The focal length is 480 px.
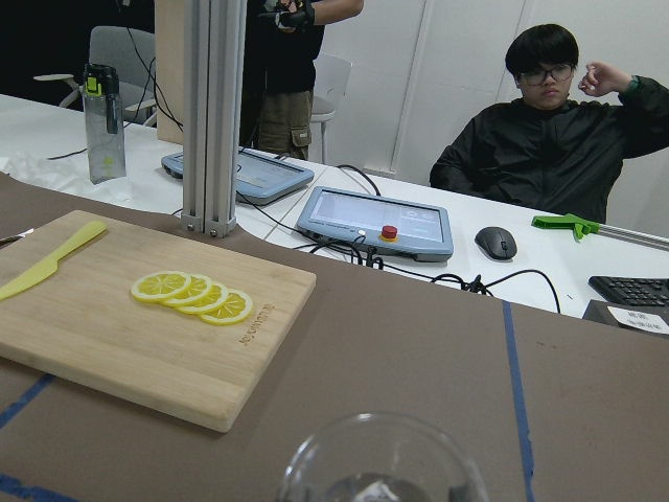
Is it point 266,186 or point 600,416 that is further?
point 266,186

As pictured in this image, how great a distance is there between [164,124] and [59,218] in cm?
64.2

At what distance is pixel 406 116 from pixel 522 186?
1.024m

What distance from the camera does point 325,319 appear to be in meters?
0.571

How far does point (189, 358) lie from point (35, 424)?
130 millimetres

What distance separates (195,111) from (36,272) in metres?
0.266

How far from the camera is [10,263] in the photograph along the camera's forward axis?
535mm

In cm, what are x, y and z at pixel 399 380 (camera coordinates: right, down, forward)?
(6.8, 13.9, 51.4)

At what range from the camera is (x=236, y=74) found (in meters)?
0.588

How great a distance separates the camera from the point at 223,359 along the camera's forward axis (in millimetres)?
454

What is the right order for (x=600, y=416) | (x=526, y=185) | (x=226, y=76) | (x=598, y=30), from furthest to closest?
(x=598, y=30)
(x=526, y=185)
(x=226, y=76)
(x=600, y=416)

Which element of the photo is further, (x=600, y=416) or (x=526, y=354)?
(x=526, y=354)

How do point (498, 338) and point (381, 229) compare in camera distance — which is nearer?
point (498, 338)

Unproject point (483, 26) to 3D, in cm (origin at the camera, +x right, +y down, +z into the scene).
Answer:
(65.7, -99.0, 214.7)

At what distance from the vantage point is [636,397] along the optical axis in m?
0.553

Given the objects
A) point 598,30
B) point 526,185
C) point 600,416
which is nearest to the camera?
point 600,416

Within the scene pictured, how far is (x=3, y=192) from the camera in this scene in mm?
723

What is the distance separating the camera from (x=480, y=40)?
217.3cm

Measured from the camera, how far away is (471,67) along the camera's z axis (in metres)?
2.231

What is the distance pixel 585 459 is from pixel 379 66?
85.00 inches

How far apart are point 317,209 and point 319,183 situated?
180mm

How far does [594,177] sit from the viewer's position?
1.440m

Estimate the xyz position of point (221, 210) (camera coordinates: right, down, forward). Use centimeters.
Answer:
(-15.9, -5.3, 66.9)
